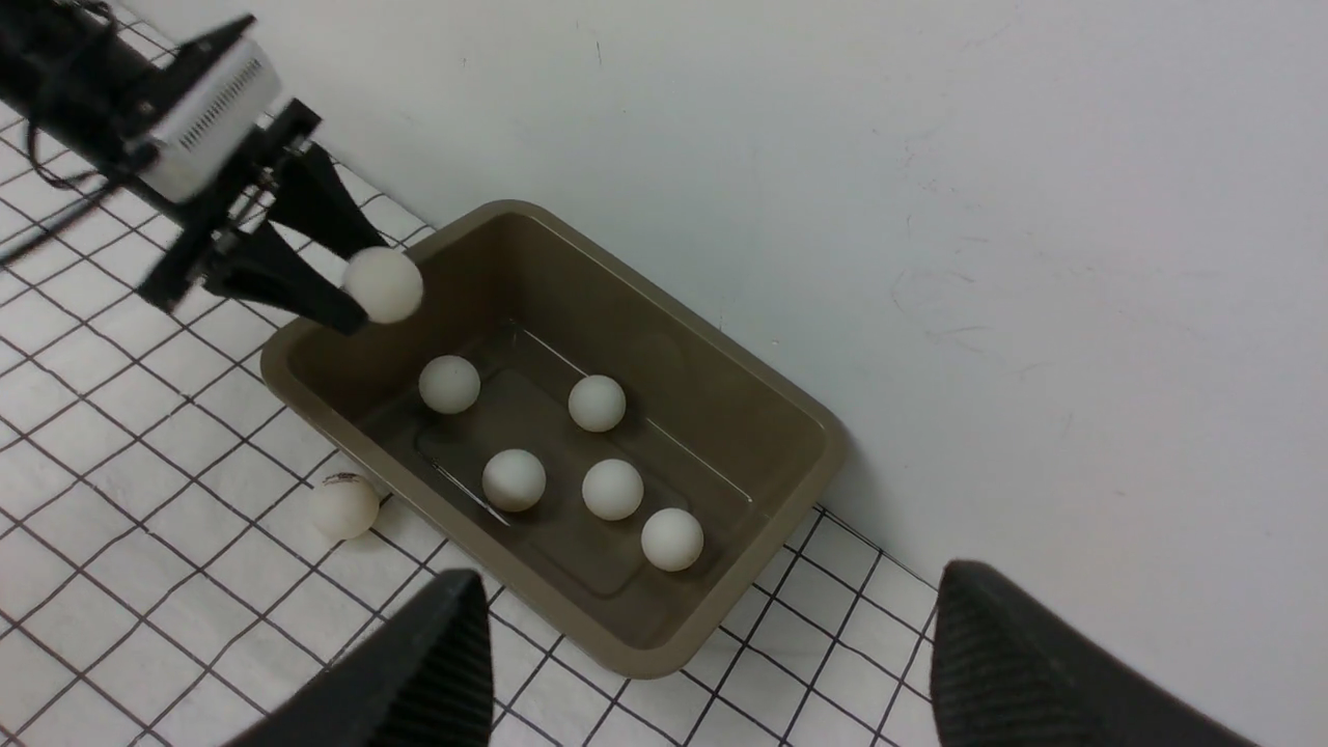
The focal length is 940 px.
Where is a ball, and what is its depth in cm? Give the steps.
Pixel: (384, 283)
Opposite edges: (358, 252), (411, 314)
Apparent size = √((411 - 358)² + (314 - 252)²) = 82 px
Physical size ≈ 4.1 cm
Depth = focal length · physical size / apparent size = 940 · 4.1 / 82 = 47.0 cm
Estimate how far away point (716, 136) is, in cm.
55.2
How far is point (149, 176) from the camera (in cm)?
40.9
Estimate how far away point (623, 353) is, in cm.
67.6
